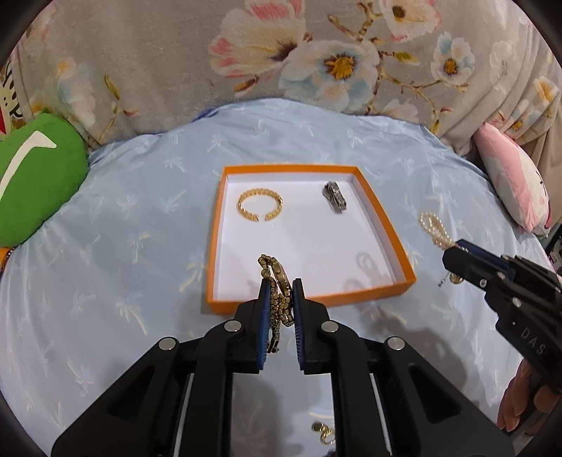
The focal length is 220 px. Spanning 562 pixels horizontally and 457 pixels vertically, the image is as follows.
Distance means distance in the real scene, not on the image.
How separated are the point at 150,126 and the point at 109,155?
11.2cm

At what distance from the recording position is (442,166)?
42.2 centimetres

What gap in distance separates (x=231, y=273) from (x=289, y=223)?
0.100 metres

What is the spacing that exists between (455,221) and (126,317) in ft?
1.683

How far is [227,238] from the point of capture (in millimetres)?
251

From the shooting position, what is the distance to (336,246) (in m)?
0.254

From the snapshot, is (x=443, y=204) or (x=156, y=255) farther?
(x=443, y=204)

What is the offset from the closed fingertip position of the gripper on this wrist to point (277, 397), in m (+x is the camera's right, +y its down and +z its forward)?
(-0.002, 0.106, 0.009)

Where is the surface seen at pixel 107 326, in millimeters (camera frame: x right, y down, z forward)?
(-186, 105, 157)

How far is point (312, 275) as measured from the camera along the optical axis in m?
0.227

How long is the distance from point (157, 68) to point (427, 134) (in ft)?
2.235

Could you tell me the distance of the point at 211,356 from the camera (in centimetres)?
6.1

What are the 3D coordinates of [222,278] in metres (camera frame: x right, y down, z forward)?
(-0.061, 0.052, 0.217)

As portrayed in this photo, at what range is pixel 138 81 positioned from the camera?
0.283 m

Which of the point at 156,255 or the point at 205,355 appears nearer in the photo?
the point at 205,355

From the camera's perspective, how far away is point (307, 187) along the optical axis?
0.324m

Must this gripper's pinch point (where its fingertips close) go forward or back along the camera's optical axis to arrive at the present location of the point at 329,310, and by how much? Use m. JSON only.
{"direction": "forward", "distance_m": 0.068}

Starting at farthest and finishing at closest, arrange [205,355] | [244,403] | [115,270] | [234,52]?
[234,52] > [115,270] > [244,403] > [205,355]

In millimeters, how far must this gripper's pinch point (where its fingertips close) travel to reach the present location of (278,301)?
17

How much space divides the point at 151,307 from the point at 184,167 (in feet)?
0.773

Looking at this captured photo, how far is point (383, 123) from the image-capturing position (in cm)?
45.6

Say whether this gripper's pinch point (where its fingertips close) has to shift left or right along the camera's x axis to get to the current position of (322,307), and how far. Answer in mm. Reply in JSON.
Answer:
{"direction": "right", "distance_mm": 19}

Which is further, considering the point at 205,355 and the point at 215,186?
the point at 215,186

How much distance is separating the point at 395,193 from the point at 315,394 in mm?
324

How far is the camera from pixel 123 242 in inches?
9.17

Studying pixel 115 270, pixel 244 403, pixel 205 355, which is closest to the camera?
pixel 205 355

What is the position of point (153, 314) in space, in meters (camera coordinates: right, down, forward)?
(-0.128, 0.087, 0.178)
